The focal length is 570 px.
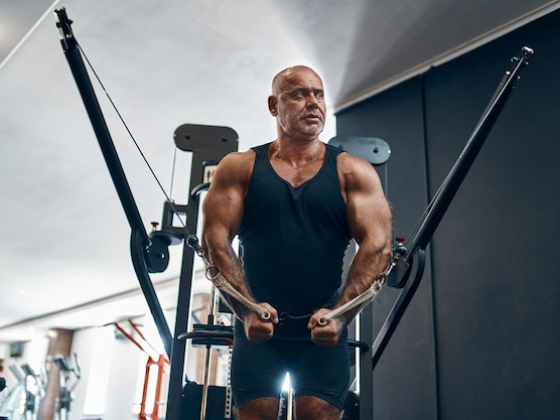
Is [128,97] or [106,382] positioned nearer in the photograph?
[128,97]

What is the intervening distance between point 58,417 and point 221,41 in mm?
5894

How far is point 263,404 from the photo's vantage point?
121cm

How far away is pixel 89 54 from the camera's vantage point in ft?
13.2

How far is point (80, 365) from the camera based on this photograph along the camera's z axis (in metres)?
13.1

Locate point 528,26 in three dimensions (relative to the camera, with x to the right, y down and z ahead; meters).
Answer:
(1.41, -1.04, 3.23)

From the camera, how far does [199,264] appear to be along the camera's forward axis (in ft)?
27.3

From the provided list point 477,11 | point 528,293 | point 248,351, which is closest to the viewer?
point 248,351

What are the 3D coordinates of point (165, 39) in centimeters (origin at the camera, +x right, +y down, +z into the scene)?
(-75, -112, 379)

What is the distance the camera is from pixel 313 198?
1299 mm

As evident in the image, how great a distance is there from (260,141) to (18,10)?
7.15 feet

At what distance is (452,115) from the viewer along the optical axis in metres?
3.41

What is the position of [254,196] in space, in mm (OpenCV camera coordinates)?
(-60, -30, 1332)

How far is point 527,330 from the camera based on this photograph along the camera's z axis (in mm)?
2658

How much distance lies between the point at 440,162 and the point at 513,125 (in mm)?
461

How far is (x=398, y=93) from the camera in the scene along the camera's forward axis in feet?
12.5

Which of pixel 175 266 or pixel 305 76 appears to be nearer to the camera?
pixel 305 76

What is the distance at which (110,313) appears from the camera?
11.6m

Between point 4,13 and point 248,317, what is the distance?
3150 millimetres

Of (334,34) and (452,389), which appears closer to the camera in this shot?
(452,389)

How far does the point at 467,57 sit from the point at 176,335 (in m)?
2.57

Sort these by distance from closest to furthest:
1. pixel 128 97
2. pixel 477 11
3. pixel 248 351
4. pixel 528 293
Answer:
pixel 248 351, pixel 528 293, pixel 477 11, pixel 128 97

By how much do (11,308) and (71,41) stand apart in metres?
11.9
